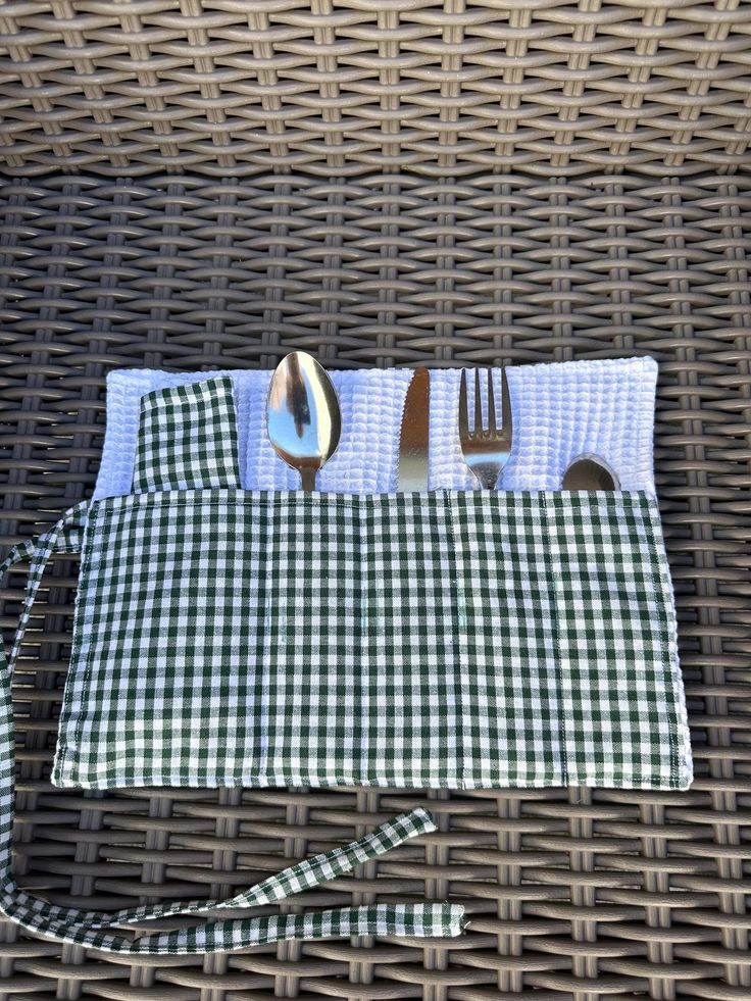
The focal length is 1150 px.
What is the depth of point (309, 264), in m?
0.68
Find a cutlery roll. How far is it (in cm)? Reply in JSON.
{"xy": [368, 641], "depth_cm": 59.2}
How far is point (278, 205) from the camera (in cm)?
69.4
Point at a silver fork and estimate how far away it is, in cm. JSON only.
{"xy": [484, 438], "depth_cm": 63.0}
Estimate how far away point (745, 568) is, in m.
0.63
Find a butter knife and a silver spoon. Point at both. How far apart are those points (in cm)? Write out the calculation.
Butter knife: at (415, 434), depth ≈ 63.5 cm
Silver spoon: at (303, 415), depth ≈ 63.2 cm
Offset in the image plane ≈ 6.2 cm
Depth offset = 63.5 - 63.2 = 0.3 cm
Distance = sqrt(offset in the image plane^2 + depth offset^2) = sqrt(6.2^2 + 0.3^2) = 6.2 cm
